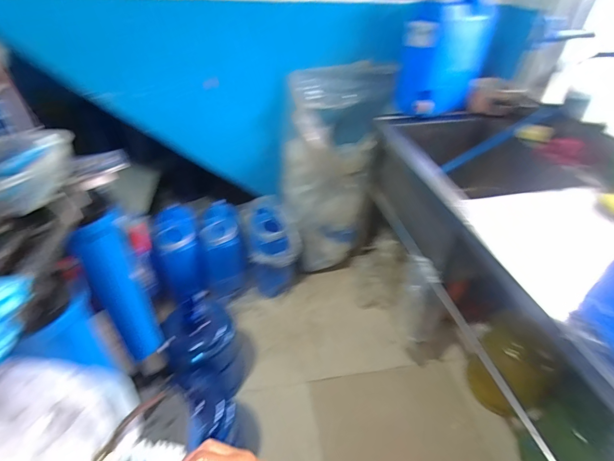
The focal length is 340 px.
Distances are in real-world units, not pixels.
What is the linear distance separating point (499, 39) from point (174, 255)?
5.199 ft

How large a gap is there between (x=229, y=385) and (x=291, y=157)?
937 millimetres

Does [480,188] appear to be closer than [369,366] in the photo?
Yes

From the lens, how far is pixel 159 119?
4.838ft

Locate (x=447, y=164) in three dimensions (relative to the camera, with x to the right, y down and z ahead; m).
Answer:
(0.593, -0.281, 1.450)

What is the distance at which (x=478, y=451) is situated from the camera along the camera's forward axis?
4.142 feet

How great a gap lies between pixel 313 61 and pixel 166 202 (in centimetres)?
126.9

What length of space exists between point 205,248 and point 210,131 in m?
0.546

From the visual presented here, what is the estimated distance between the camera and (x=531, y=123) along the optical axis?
128.1cm

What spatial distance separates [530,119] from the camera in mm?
1299

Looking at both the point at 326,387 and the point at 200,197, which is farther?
the point at 200,197

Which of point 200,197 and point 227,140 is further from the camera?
point 200,197

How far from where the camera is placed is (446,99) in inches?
51.42

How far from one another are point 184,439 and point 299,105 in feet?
4.075

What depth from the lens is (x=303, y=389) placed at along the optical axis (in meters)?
1.388

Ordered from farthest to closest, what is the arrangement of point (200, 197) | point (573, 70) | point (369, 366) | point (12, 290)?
point (200, 197), point (369, 366), point (573, 70), point (12, 290)

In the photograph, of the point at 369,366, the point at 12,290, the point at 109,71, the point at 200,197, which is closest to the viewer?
the point at 12,290

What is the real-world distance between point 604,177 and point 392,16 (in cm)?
86.8

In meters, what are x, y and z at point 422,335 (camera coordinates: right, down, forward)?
(0.427, 0.385, 1.281)

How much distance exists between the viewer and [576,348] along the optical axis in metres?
0.608

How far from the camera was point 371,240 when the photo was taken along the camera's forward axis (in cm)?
178.0

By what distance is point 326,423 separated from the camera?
131.6 cm

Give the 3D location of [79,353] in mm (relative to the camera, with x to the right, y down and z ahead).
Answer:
(-370, 199, 561)
